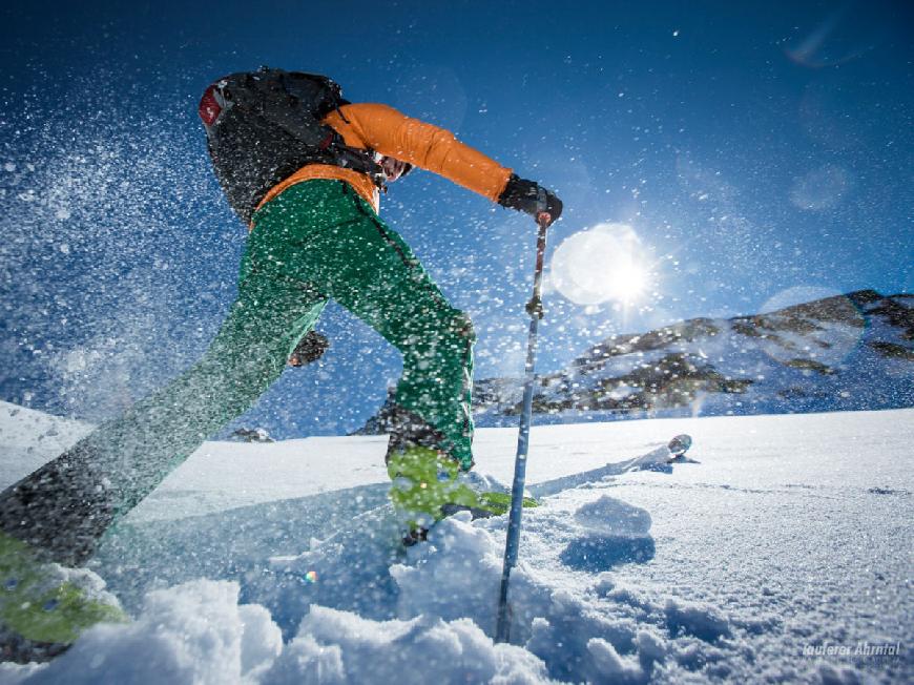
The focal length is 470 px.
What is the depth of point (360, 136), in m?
1.291
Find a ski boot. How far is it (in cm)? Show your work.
Position in the image: (438, 491)
Edge pixels: (391, 479), (535, 505)
Apparent size = √((535 − 391)² + (505 − 479)²) = 146 px
Physical size ≈ 33.1 cm
Depth = focal length × physical size ÷ apparent size = 470 × 33.1 ÷ 146 = 106.6 cm
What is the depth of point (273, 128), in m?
1.198
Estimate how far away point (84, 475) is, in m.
1.011
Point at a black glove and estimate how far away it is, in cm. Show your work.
Position in the image: (530, 198)
Edge pixels: (504, 188), (561, 210)
Apparent size = √((561 − 504)² + (210 − 188)²) = 61 px
Physical size ≈ 17.1 cm
Depth = focal length × physical size ÷ apparent size = 470 × 17.1 ÷ 61 = 131.8 cm
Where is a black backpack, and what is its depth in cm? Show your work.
Position in the image: (272, 132)
Edge pixels: (207, 135), (371, 151)
Apparent size = √((371 − 207)² + (151 − 135)²) = 165 px
Physical size ≈ 41.7 cm
Depth = focal length × physical size ÷ apparent size = 470 × 41.7 ÷ 165 = 118.8 cm
